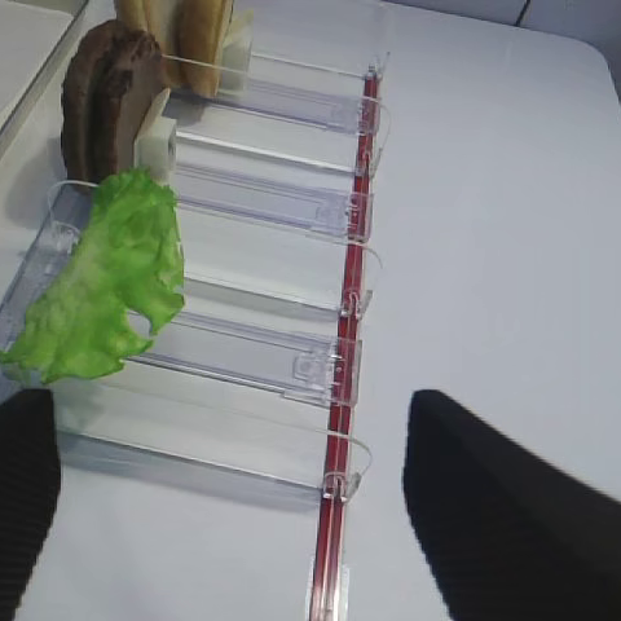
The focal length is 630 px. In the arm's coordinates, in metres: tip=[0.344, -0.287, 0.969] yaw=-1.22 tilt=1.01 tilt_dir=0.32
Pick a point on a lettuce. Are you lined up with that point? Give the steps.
Lettuce: at (124, 265)
Where the gripper would land if lowered vertically: (205, 597)
Gap right in the image ≈ -0.041 m
Gap up in the image ≈ 0.113 m
Image right, in the arm's axes = (cos(yaw), sin(yaw)) = (cos(-1.22), sin(-1.22)) = (0.344, -0.939)
Image up, in the arm's axes = (-sin(yaw), cos(yaw)) = (0.939, 0.344)
Move = gap right × image right + gap up × image up = -0.041 × (0.344, -0.939) + 0.113 × (0.939, 0.344) = (0.092, 0.077) m
Goal = tip + move = (0.344, -0.287) + (0.092, 0.077) = (0.436, -0.210) m
Distance to move = √(0.092² + 0.077²) = 0.120 m
Lined up (within 0.02 m)? 0.120 ≥ 0.02, so no
